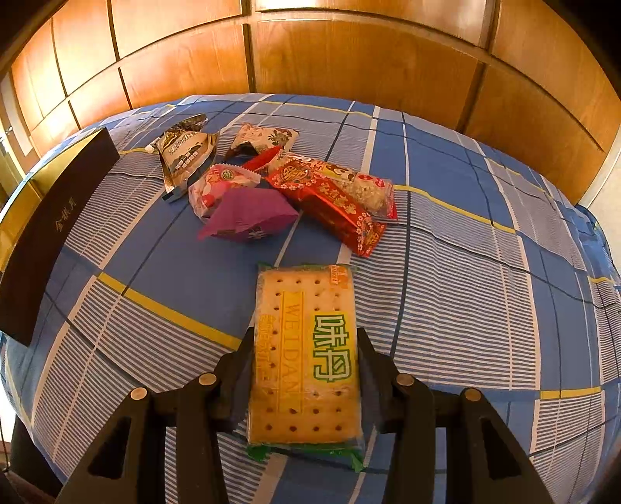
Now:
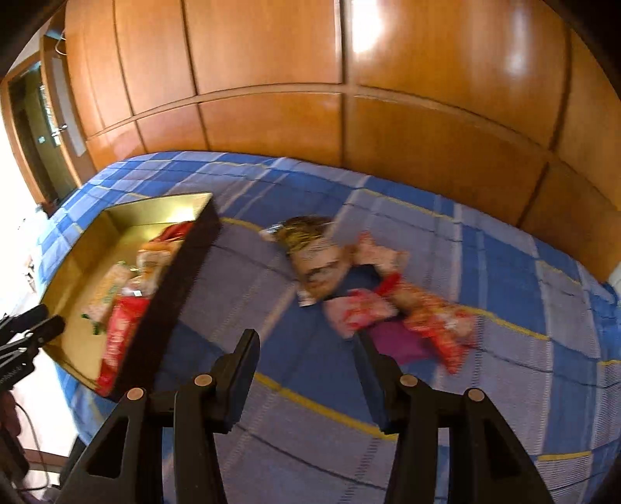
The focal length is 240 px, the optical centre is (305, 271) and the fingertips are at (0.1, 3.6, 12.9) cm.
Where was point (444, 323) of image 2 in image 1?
[333, 182]
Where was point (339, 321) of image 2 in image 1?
[197, 201]
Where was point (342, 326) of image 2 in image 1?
[199, 206]
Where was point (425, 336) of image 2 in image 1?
[302, 196]
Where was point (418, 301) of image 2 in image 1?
[298, 165]
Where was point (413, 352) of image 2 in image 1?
[281, 211]
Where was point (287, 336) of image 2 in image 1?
[145, 232]
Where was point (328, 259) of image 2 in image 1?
[190, 146]
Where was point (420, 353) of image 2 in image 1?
[292, 212]
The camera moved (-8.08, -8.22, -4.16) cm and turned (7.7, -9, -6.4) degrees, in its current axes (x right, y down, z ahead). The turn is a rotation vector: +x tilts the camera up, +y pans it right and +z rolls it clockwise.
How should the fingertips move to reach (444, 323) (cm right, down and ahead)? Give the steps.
In image 1: (333, 182)
Lens distortion: too large to triangulate
Estimated depth ≈ 19.5 cm
Right of the camera ≈ 13.1 cm
Down from the camera ≈ 4.9 cm
From the fingertips = (right, down, depth) - fingertips = (13.1, 4.9, 19.5) - (0.1, 3.6, 12.9) = (13.0, 1.3, 6.6) cm
Between the fingers? no
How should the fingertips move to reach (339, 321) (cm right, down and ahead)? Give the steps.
In image 1: (197, 201)
Lens distortion: too large to triangulate
Estimated depth ≈ 21.6 cm
Right of the camera ≈ 3.2 cm
Down from the camera ≈ 4.6 cm
From the fingertips = (right, down, depth) - fingertips = (3.2, 4.6, 21.6) - (0.1, 3.6, 12.9) = (3.1, 1.0, 8.7) cm
Between the fingers? no
